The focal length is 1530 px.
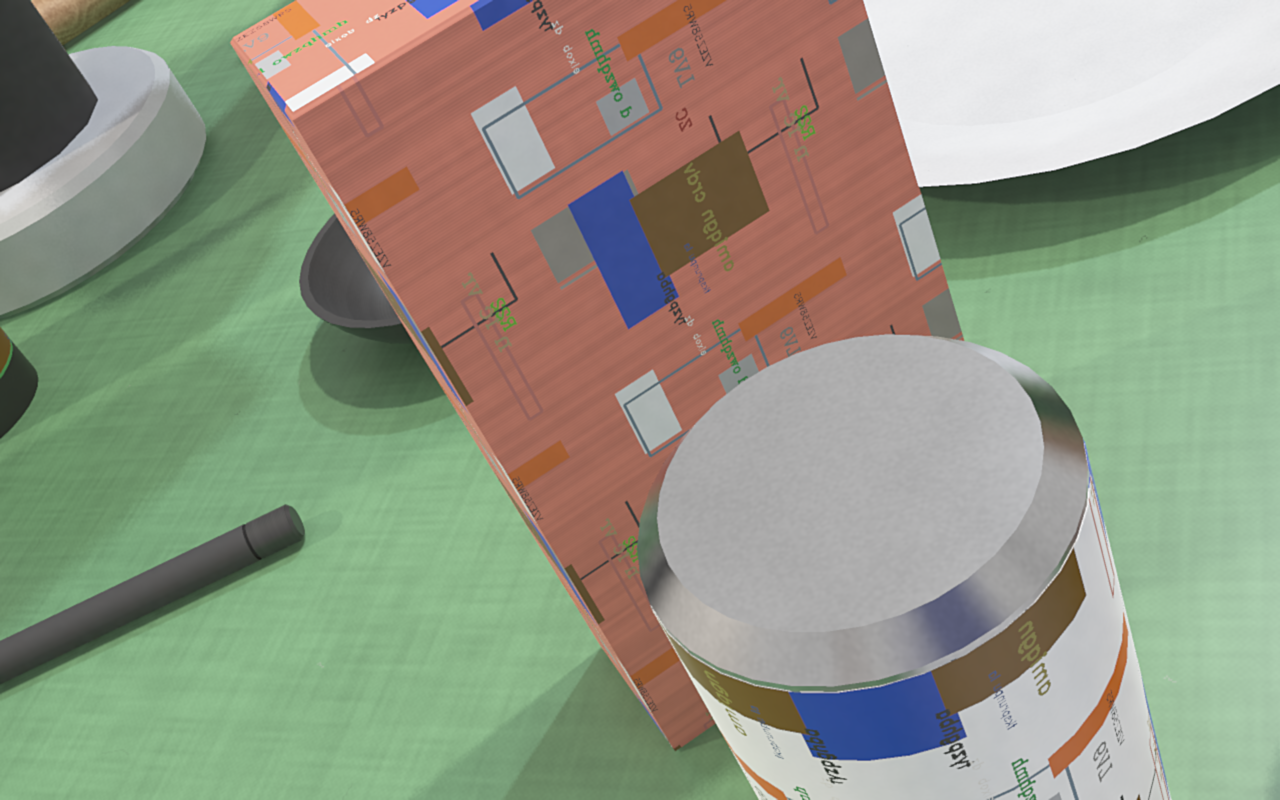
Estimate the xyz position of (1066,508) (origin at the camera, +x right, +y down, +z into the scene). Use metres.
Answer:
(0.045, 0.012, 0.162)

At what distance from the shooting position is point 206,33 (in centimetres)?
70.4

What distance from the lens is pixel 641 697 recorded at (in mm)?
312

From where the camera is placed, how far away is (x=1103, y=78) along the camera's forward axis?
429 mm

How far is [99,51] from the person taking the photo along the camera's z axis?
0.637m

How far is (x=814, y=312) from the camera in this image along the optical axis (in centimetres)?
28.0

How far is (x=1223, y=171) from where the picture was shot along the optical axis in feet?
1.280

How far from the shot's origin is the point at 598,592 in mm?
289

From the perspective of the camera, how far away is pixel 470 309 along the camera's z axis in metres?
0.246

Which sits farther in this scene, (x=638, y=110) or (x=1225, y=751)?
(x=1225, y=751)

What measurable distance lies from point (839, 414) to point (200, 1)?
24.97 inches

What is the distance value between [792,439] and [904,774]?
40 millimetres

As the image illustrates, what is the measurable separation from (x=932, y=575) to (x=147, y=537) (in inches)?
13.13

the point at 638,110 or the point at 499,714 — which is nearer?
the point at 638,110

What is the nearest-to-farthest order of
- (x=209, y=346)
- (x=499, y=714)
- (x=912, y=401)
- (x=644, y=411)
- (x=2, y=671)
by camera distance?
(x=912, y=401)
(x=644, y=411)
(x=499, y=714)
(x=2, y=671)
(x=209, y=346)

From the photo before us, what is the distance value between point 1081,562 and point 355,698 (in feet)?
0.787

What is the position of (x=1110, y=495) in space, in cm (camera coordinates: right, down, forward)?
(10.2, 2.1, 32.9)

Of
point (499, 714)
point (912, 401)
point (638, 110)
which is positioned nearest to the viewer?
point (912, 401)

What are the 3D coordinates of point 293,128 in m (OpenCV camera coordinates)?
(-0.052, -0.041, 0.228)

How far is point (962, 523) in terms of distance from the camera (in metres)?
0.162

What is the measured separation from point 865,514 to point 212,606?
0.283m

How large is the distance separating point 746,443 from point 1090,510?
4.1 cm

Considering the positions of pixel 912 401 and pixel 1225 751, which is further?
pixel 1225 751
